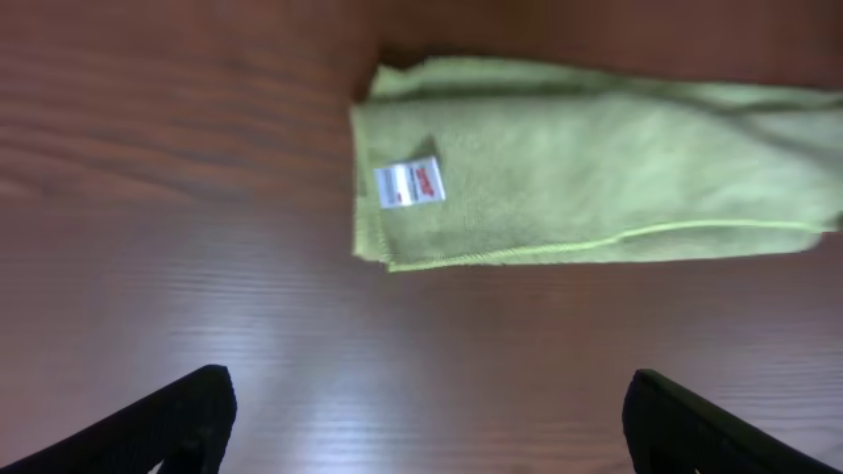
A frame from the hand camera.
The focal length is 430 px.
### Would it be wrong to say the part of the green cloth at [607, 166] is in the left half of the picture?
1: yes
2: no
1

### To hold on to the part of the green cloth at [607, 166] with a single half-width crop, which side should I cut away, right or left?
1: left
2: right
1

